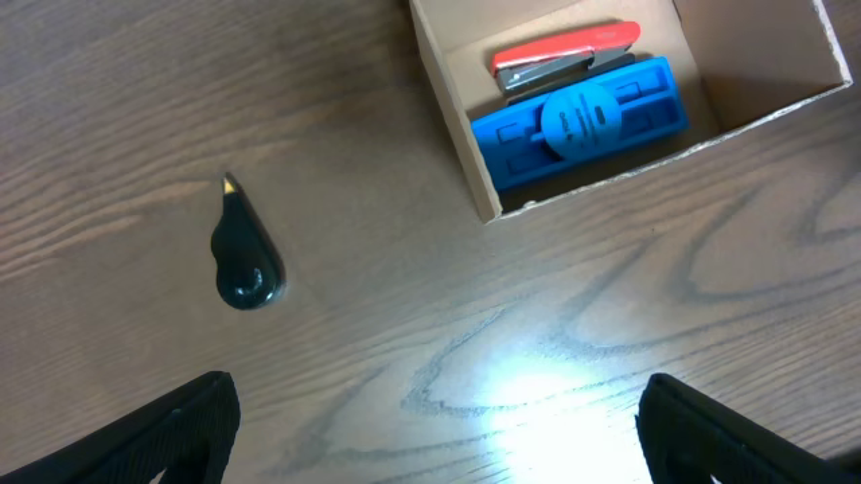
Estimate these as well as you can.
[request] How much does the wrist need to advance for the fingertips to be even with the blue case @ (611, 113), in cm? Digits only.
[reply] 22.9
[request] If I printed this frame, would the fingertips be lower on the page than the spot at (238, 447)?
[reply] no
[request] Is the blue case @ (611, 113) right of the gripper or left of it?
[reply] right
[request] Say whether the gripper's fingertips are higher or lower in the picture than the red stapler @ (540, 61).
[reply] lower
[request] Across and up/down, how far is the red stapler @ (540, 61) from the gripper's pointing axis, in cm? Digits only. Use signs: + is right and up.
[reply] 7.4, 5.3
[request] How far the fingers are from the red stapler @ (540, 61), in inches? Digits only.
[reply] 10.7
